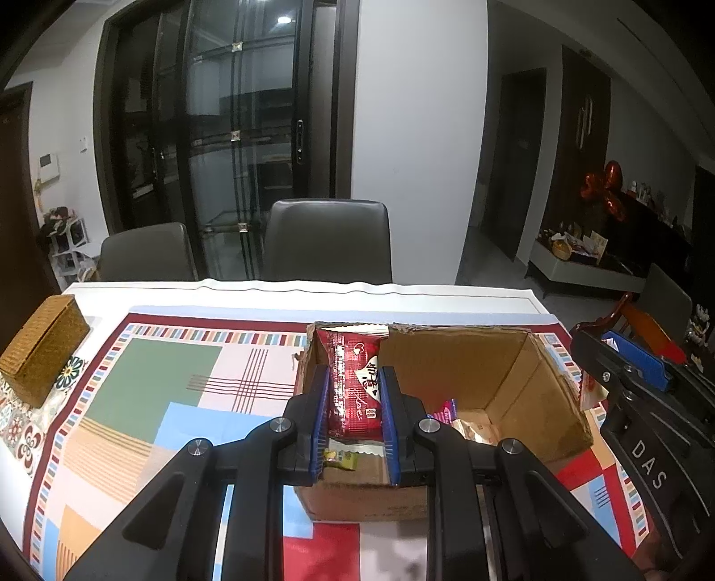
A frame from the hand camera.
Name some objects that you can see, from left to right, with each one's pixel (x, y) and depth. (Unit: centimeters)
black chair: [161, 252], 62.7 cm
black chair: [344, 241], 79.9 cm
purple candy wrapper: [447, 414], 29.1 cm
cardboard box: [509, 374], 27.9 cm

